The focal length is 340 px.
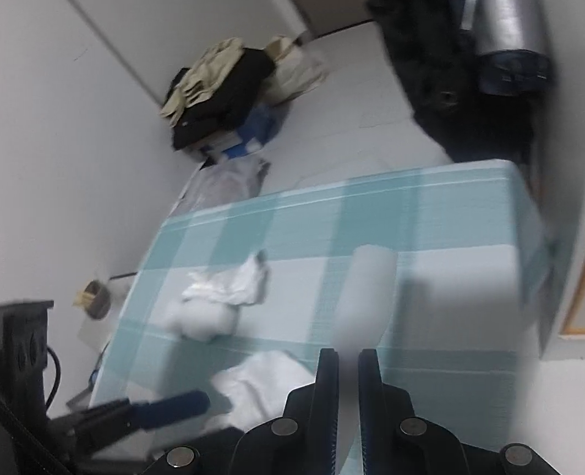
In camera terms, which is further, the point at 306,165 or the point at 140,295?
the point at 306,165

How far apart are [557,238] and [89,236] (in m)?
1.255

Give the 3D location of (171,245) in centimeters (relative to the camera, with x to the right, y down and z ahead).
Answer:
(-15.6, 0.8, 41.8)

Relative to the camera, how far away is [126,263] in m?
1.155

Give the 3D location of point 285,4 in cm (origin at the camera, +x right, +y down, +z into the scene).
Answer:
(-11.9, -164.8, 199.7)

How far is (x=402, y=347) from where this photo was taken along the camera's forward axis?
18.5 centimetres

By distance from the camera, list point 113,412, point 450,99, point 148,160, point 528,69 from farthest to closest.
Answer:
point 148,160, point 450,99, point 528,69, point 113,412

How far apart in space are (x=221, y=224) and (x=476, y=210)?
264 millimetres

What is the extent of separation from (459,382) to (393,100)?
1.176m

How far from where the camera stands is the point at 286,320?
0.247 metres

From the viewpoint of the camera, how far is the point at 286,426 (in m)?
0.073

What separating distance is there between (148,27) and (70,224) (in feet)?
2.993

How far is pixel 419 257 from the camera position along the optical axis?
21.4 centimetres

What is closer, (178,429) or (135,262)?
(178,429)

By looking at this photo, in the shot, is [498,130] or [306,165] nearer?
[498,130]

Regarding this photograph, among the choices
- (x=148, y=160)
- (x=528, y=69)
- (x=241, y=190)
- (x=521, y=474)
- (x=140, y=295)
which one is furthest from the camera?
(x=148, y=160)

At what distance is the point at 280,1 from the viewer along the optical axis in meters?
1.980

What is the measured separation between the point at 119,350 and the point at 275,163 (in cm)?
100.1

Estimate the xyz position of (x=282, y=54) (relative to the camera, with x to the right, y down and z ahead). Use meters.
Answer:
(-0.079, -0.863, 1.438)

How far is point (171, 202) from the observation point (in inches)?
52.82

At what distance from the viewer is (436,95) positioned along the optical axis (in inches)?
12.28

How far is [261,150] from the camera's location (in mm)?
1395

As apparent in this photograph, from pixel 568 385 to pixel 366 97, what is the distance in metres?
1.185
